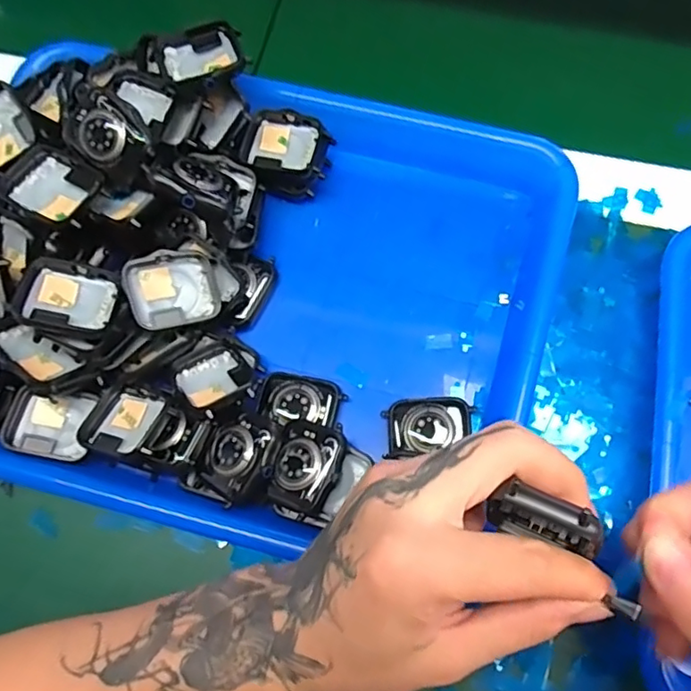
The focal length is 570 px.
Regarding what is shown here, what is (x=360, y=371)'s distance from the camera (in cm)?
31.4

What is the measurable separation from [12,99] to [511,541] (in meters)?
0.352

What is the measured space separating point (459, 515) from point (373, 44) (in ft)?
1.805

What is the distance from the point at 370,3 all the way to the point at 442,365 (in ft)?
1.416

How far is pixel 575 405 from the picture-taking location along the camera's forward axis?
29.1cm

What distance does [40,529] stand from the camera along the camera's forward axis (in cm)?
31.3

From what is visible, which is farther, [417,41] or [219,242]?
[417,41]

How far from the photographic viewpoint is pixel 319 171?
1.085ft

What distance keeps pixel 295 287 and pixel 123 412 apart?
0.113m

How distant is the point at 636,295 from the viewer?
1.005 feet

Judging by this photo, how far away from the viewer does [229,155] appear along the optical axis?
0.337 meters

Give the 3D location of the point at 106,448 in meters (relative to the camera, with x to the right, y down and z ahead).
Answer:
(-0.114, 0.052, 0.289)

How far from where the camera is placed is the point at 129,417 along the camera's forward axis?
0.986ft

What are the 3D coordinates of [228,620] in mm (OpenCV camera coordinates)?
(-44, 106, 215)

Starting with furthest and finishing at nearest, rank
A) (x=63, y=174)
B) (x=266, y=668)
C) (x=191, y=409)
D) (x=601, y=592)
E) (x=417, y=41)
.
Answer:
1. (x=417, y=41)
2. (x=63, y=174)
3. (x=191, y=409)
4. (x=266, y=668)
5. (x=601, y=592)

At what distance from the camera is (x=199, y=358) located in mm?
316

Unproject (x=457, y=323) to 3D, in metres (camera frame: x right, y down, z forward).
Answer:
(0.065, -0.011, 0.317)

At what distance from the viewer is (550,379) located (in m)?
0.295

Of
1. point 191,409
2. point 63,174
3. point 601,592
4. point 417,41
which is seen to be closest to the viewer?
point 601,592

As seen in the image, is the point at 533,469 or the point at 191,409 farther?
the point at 191,409

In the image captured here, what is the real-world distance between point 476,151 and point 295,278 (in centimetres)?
12.3

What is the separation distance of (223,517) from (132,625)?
6.0 cm

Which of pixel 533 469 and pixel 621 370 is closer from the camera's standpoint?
pixel 533 469
